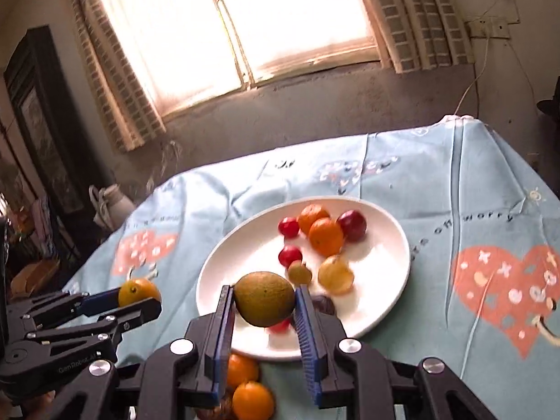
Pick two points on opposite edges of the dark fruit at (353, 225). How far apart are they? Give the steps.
Physical size ≈ 3.9 cm
Edges: (347, 211), (360, 240)
Size in pixels = √((360 - 347)² + (240 - 211)²) = 32 px
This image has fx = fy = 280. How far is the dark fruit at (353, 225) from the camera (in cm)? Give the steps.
Distance = focal length · physical size / size in pixels = 280 · 3.9 / 32 = 34.1 cm
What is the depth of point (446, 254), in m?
0.264
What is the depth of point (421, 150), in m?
0.444
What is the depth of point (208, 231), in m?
0.489
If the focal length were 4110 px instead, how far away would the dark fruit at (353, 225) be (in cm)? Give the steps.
Distance = focal length · physical size / size in pixels = 4110 · 3.9 / 32 = 500.9 cm
